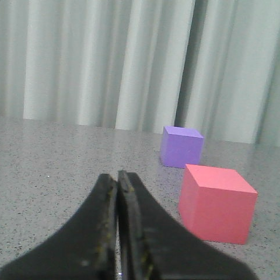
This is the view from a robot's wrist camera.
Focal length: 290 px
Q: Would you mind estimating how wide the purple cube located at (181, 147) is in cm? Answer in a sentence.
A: In reality, the purple cube located at (181, 147) is 6.9 centimetres wide.
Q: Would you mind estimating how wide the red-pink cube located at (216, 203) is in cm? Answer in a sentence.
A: In reality, the red-pink cube located at (216, 203) is 8.2 centimetres wide.
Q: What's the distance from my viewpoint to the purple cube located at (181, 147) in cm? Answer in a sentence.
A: The purple cube located at (181, 147) is at a depth of 49.3 centimetres.
